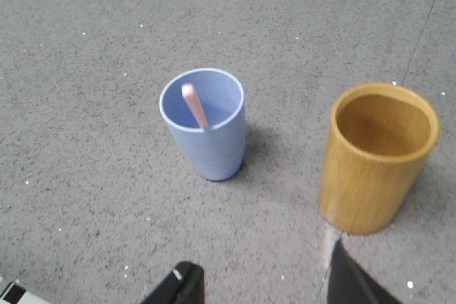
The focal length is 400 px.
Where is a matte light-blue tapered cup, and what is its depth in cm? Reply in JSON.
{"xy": [214, 150], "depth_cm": 37.4}
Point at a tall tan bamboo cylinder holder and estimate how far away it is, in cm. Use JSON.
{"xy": [385, 126], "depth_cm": 35.9}
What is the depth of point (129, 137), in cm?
48.5
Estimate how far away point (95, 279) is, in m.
0.391
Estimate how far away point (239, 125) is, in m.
0.373
